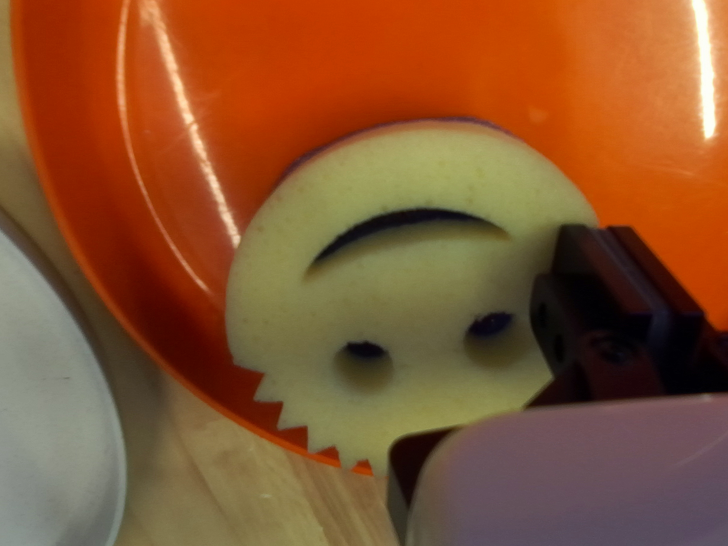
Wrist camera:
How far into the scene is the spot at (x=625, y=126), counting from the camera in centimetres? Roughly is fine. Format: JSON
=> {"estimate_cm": 19}
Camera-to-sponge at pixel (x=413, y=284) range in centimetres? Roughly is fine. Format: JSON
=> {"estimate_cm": 16}
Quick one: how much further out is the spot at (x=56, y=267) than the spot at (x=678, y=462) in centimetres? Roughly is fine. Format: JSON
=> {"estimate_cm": 13}
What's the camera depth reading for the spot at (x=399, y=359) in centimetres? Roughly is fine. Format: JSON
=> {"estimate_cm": 17}
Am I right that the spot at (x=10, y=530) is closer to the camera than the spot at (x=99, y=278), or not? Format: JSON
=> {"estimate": false}
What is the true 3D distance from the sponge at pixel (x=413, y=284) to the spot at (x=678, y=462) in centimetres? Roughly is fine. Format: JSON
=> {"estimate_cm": 10}
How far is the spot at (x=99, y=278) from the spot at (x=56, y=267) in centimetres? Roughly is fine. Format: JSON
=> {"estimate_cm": 3}
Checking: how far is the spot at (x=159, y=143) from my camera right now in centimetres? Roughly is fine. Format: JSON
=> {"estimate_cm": 19}
